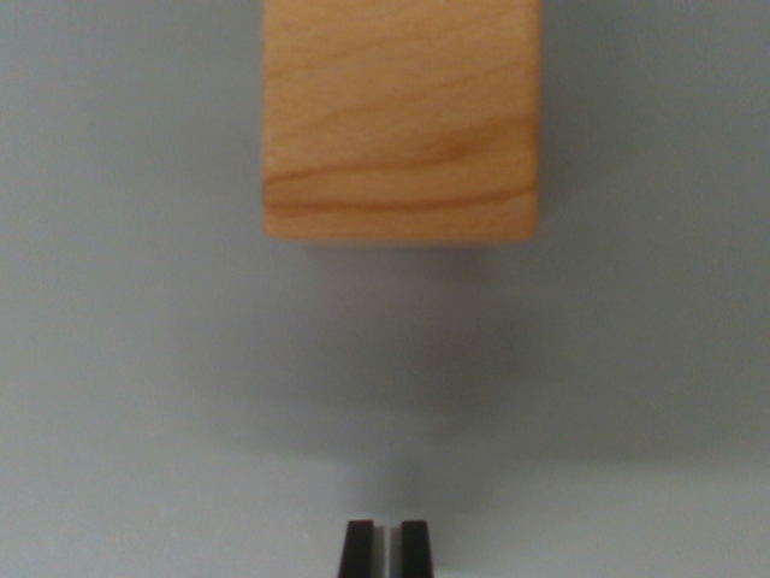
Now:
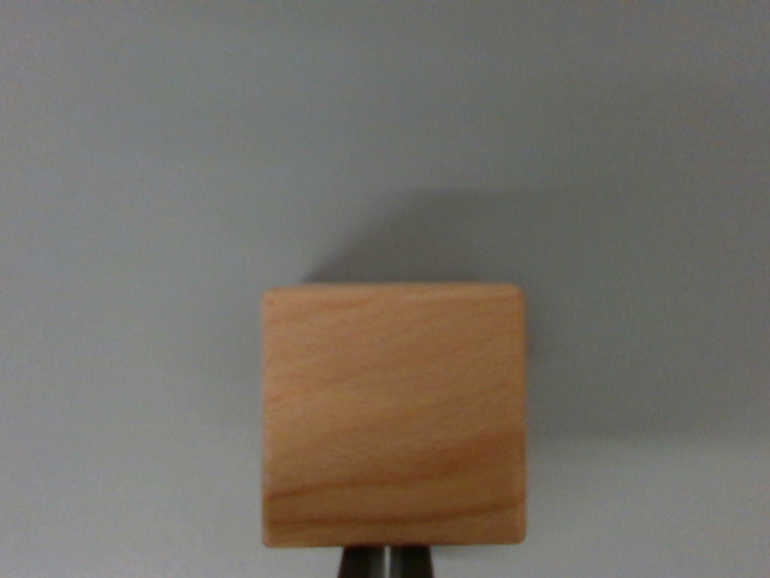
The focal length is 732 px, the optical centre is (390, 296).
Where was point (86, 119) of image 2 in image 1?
out of view
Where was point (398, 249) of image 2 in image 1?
out of view
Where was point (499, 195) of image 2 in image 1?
out of view
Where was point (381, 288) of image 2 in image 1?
out of view
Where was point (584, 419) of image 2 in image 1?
[593, 112]
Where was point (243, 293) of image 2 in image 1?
out of view
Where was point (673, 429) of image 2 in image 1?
[686, 121]
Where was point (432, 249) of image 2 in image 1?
out of view
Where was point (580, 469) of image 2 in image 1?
[589, 165]
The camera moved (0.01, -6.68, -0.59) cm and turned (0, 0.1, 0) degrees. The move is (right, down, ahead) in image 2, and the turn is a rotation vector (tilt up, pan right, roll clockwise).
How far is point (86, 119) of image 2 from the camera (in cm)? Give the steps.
Match in image 1: out of view, so can't triangulate
Depth by eye: about 16.2 cm
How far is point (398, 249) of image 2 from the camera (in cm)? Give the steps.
Match in image 1: out of view, so can't triangulate
Depth by eye: about 16.3 cm
